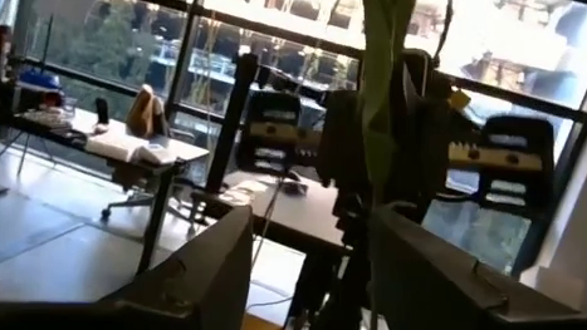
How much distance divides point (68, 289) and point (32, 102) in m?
1.031

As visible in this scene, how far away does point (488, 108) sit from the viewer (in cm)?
318.3

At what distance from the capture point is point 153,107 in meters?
2.673

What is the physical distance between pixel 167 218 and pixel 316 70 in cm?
163.2

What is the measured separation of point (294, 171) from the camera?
11.16 inches

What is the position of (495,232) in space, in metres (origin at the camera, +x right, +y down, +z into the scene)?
(1.616, 0.541, 3.354)

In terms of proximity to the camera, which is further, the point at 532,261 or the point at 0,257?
the point at 532,261

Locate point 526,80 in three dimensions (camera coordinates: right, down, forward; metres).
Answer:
(1.746, -0.636, 3.112)

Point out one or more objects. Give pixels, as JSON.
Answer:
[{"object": "stem", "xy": [382, 83]}]

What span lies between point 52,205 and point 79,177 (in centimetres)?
64.1

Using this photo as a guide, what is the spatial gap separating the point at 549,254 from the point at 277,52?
258.3cm

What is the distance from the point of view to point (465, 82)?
10.408 feet

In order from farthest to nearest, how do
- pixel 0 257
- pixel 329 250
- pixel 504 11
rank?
pixel 504 11, pixel 0 257, pixel 329 250

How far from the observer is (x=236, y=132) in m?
1.094

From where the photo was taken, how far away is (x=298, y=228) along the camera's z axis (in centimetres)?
103.3

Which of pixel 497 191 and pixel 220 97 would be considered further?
pixel 220 97

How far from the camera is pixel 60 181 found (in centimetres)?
323.2

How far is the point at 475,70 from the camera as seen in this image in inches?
123.78
